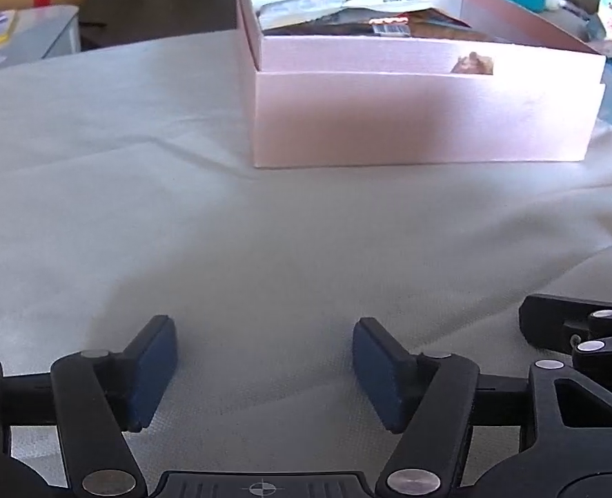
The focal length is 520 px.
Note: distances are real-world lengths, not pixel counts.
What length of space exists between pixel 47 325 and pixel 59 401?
9.5 cm

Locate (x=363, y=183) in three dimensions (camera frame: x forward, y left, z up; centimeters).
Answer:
(24.2, -2.8, 3.1)

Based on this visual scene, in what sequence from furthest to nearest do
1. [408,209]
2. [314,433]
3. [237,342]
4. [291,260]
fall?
[408,209]
[291,260]
[237,342]
[314,433]

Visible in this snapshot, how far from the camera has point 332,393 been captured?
0.500 feet

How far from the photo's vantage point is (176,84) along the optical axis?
1.067 ft

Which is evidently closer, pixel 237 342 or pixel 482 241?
pixel 237 342

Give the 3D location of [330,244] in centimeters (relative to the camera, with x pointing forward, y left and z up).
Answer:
(20.7, -1.0, 0.2)

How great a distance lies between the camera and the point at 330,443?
139 mm

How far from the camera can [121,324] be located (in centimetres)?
16.6

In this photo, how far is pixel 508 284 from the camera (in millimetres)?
193

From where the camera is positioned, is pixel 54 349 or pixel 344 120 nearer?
pixel 54 349

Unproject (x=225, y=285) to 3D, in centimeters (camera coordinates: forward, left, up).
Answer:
(18.5, 2.9, -1.3)

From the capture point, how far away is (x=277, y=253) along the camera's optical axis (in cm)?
20.1

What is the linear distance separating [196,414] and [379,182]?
14.4 cm

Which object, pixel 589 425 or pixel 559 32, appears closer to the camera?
pixel 589 425

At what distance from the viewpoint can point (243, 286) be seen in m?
0.186

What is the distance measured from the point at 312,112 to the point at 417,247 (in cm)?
7.6

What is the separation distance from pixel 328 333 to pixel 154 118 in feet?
0.596

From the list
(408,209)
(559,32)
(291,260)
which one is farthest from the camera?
(559,32)

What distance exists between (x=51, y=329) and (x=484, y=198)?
0.196 meters

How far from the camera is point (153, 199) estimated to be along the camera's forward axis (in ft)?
0.736

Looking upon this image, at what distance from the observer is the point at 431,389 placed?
90 mm

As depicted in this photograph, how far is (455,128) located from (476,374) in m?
0.176
